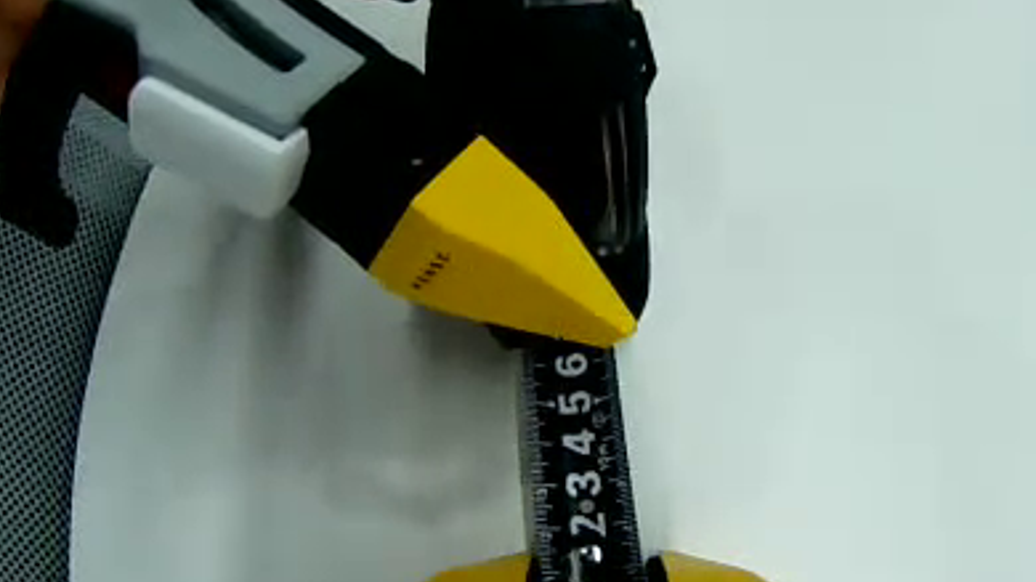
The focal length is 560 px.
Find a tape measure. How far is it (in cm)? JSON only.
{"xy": [585, 540], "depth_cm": 11.3}
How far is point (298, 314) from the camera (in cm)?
16.2
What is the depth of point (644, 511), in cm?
13.3
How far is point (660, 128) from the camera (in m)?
0.191
